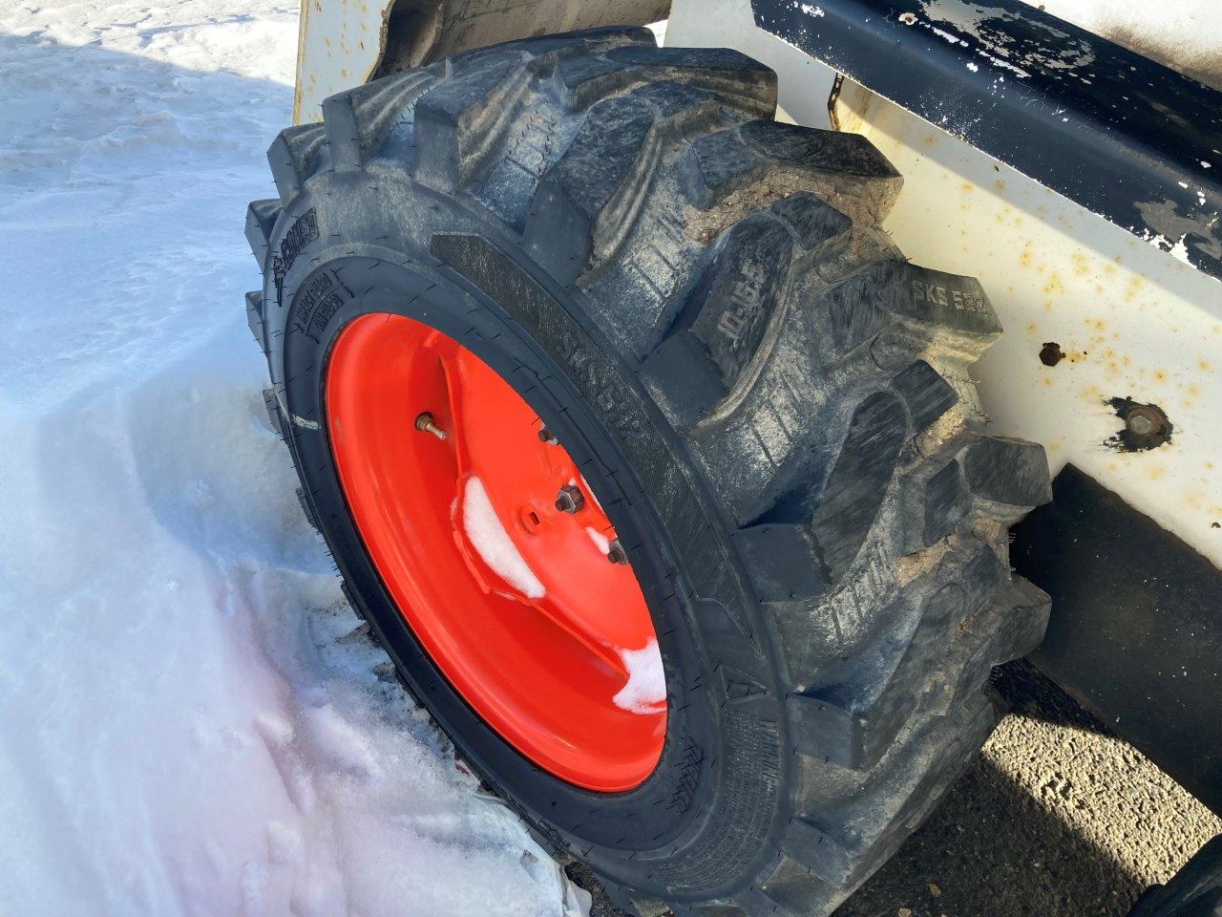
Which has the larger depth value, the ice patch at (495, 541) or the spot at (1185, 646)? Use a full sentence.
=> Looking at the ice patch at (495, 541) and the spot at (1185, 646), the one further back is the ice patch at (495, 541).
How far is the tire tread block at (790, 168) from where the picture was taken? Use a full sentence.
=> The distance between the lens and the tire tread block at (790, 168) is 92.8 centimeters.
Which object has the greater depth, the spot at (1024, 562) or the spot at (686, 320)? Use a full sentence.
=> Out of the spot at (1024, 562) and the spot at (686, 320), the one further from the camera is the spot at (1024, 562).
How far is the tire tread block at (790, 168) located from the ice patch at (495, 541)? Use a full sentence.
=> The real-world distance between the tire tread block at (790, 168) and the ice patch at (495, 541) is approximately 52.4 centimeters.
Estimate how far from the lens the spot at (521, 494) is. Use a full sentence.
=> The distance from the camera to the spot at (521, 494) is 125.5 centimeters.
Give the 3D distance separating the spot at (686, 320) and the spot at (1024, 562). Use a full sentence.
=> A straight line from the spot at (686, 320) to the spot at (1024, 562) would be 35.2 centimeters long.
